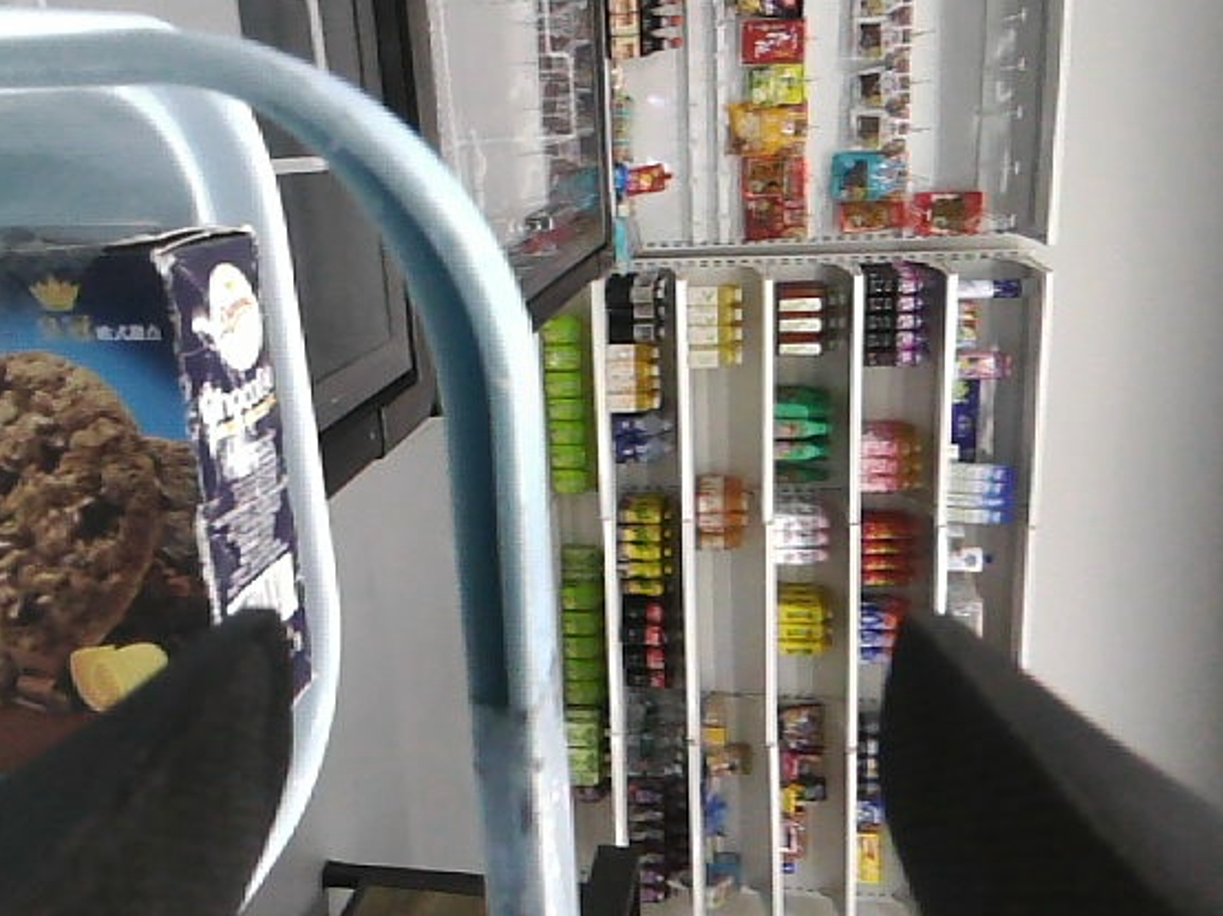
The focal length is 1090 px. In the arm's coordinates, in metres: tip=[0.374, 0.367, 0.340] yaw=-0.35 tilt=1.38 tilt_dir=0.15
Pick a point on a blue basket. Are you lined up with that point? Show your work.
Blue basket: pixel (453, 259)
Where the gripper would land, going straight down: (522, 678)
Offset right in the picture ≈ -0.012 m
Offset up in the picture ≈ 0.045 m
Picture right, in the arm's axes = (cos(yaw), sin(yaw)) = (cos(-0.35), sin(-0.35)) = (0.939, -0.343)
Picture up, in the arm's axes = (-sin(yaw), cos(yaw)) = (0.343, 0.939)
Move = offset right * picture right + offset up * picture up = -0.012 * (0.939, -0.343) + 0.045 * (0.343, 0.939) = (0.004, 0.046) m
New position = tip + move = (0.374, 0.367) + (0.004, 0.046) = (0.378, 0.413) m
Length of the move = sqrt(0.004^2 + 0.046^2) = 0.046 m
Lined up (within 0.02 m)? 0.046 >= 0.02, so no
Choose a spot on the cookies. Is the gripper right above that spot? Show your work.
Cookies: pixel (58, 482)
Where the gripper would land, going straight down: (522, 678)
Offset right in the picture ≈ 0.095 m (measured parallel to the ground, though from here the point appears left of the landing spot)
Offset up in the picture ≈ 0.025 m
Picture right, in the arm's axes = (cos(yaw), sin(yaw)) = (cos(-0.35), sin(-0.35)) = (0.939, -0.343)
Picture up, in the arm's axes = (-sin(yaw), cos(yaw)) = (0.343, 0.939)
Move = offset right * picture right + offset up * picture up = 0.095 * (0.939, -0.343) + 0.025 * (0.343, 0.939) = (0.098, -0.009) m
New position = tip + move = (0.374, 0.367) + (0.098, -0.009) = (0.472, 0.358) m
Length of the move = sqrt(0.098^2 + (-0.009)^2) = 0.098 m
Lined up (within 0.02 m)? 0.098 >= 0.02, so no
